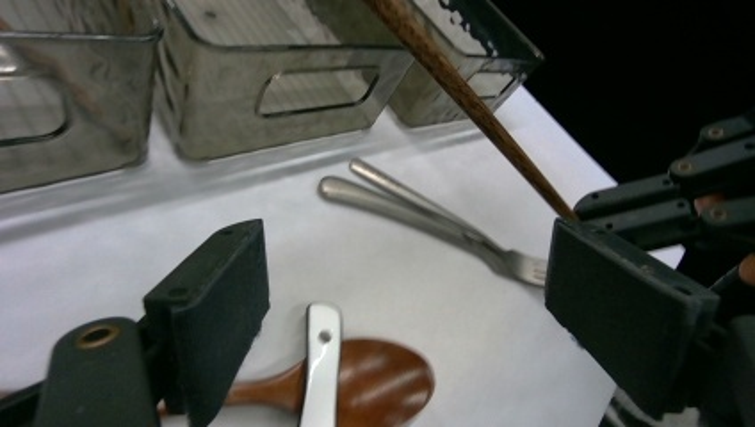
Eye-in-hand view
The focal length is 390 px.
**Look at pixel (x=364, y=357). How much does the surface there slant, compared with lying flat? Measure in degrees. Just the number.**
14

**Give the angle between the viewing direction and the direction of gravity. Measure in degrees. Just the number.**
46

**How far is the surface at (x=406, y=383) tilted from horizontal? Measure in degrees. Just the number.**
15

